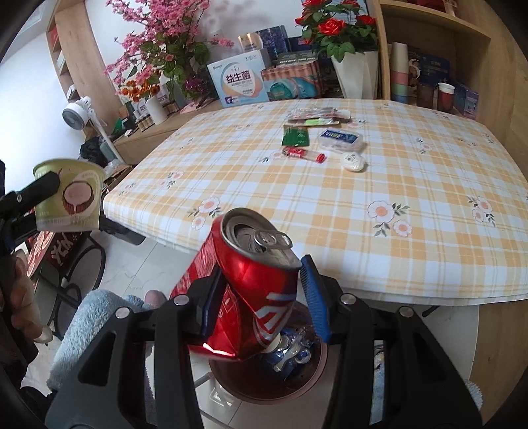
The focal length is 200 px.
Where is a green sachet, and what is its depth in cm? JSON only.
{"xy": [295, 135], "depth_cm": 41.1}
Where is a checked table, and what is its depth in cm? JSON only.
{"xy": [330, 211], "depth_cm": 26.6}
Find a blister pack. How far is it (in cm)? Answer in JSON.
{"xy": [340, 139], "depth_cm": 33.7}
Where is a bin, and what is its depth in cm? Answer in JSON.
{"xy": [267, 373], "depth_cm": 46.0}
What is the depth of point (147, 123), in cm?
118.3
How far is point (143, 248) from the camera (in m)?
1.039
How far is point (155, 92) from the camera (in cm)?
101.0
